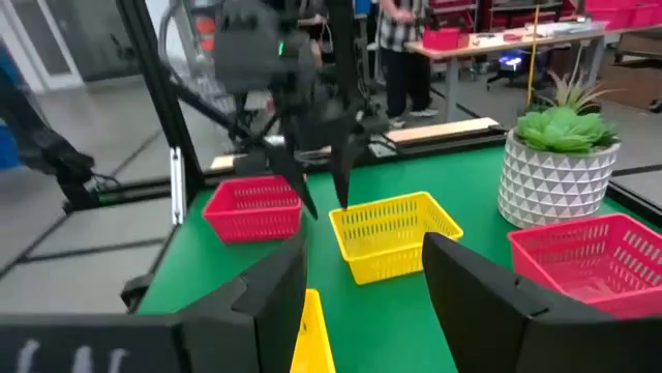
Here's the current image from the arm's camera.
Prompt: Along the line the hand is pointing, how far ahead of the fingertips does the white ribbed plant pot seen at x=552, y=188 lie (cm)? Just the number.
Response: 30.4

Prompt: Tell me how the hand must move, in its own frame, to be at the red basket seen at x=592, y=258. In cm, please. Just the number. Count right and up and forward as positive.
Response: (31.3, -17.2, 26.1)

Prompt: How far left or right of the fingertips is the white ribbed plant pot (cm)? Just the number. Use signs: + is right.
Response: 27.2

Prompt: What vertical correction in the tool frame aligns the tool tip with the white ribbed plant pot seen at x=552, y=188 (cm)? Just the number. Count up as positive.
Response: -9.4

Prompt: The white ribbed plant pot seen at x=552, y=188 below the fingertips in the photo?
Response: no

